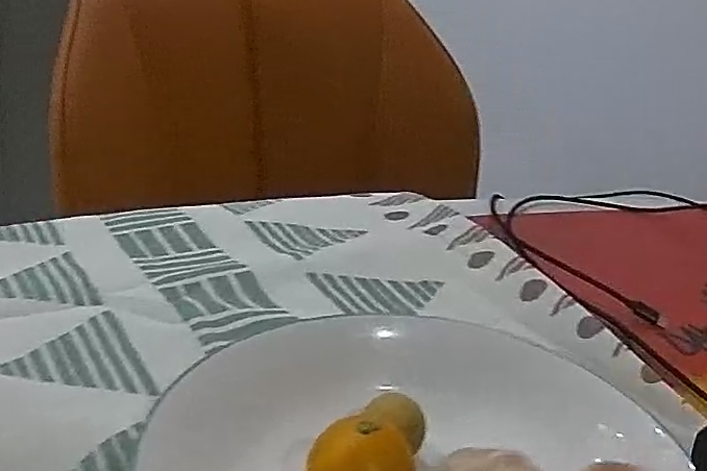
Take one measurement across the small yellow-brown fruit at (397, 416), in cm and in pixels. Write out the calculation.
Actual span ≈ 2.5 cm
Endpoints: (373, 398), (424, 435)
Apparent span = sqrt((424 - 373)^2 + (435 - 398)^2) = 63 px
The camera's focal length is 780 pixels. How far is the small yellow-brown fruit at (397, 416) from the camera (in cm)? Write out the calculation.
Depth = focal length * actual span / apparent span = 780 * 2.5 / 63 = 31.0 cm
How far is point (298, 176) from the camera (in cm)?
81.9
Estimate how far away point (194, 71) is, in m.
0.724
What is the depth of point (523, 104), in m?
1.137
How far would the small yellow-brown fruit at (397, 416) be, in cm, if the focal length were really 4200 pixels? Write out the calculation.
Depth = focal length * actual span / apparent span = 4200 * 2.5 / 63 = 166.7 cm
